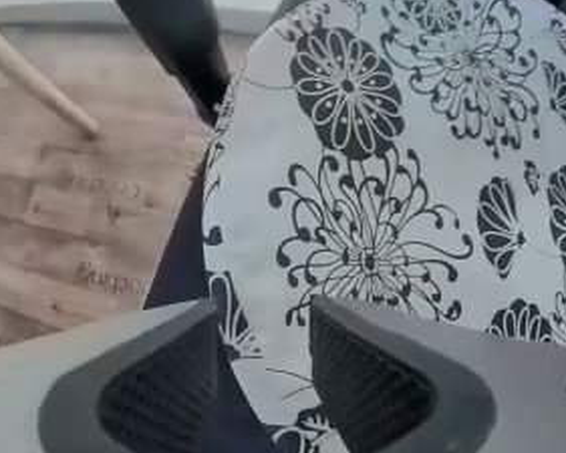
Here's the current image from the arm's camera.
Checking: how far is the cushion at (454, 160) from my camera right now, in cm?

Close to 18.3 centimeters.

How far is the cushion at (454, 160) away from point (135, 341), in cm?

~19.8 centimeters

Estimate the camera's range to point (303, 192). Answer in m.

Maybe 0.153 meters.

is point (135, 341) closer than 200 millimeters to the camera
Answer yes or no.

Yes.

